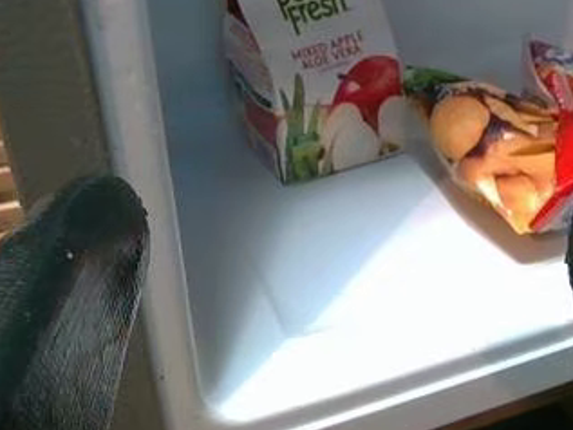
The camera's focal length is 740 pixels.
<question>How distant is the juice carton seen at (311, 47) from pixel (248, 93) (cm)?</question>
<answer>Around 4.1 cm</answer>
<question>Estimate depth: the juice carton seen at (311, 47). In cm, please.</question>
<answer>Around 33.6 cm</answer>
<question>How far does pixel (203, 407) lie from the point of view of this shot (cm)?</question>
<answer>Around 25.0 cm</answer>
<question>How far does pixel (248, 93) lie from the point of view of this shot (cm)?</question>
<answer>Around 35.7 cm</answer>
<question>depth from camera for pixel (422, 255)
In cm, please.</question>
<answer>Around 31.2 cm</answer>
<question>How far back from the lens is pixel (244, 237) (cm)?</question>
<answer>Around 32.6 cm</answer>
